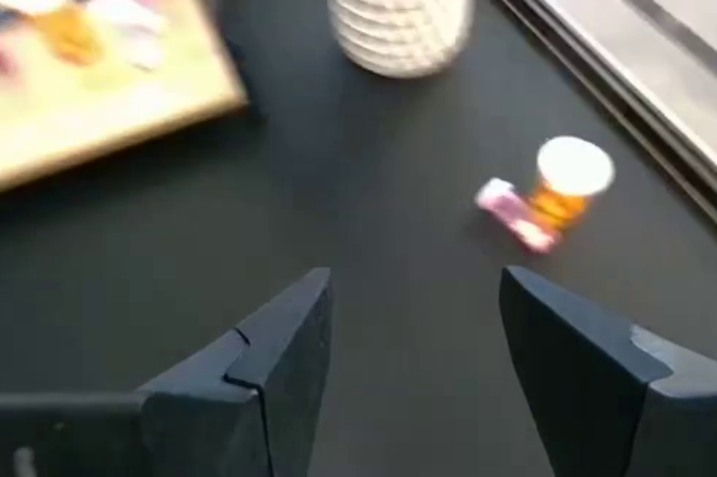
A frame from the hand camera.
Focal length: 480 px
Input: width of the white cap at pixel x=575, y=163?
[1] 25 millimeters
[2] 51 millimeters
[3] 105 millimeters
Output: 2
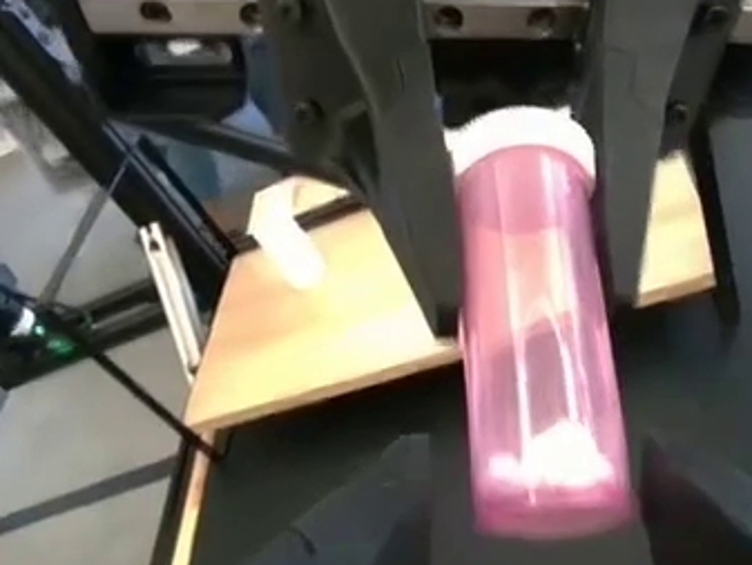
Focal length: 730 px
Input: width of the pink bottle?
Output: 22 millimeters.
